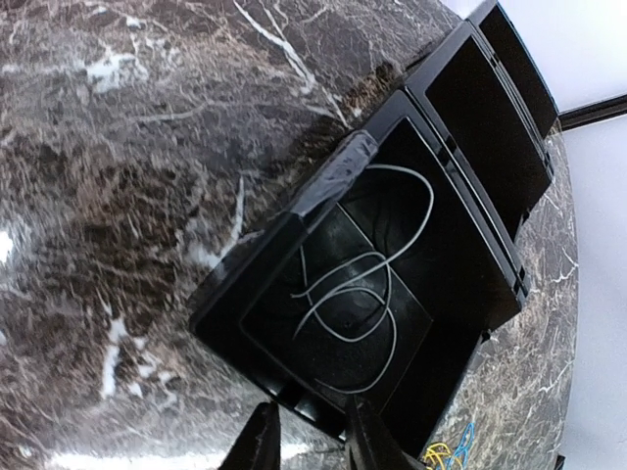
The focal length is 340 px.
You point straight at the black tray at (x=456, y=87) after moving 0.104m to the right and 0.100m up.
The straight-line distance between the gripper tips and the marble at (x=164, y=122) is 0.146m.
Only counting the approach direction, the black tray at (x=456, y=87) is forward of the fingertip plane by 0.172m.
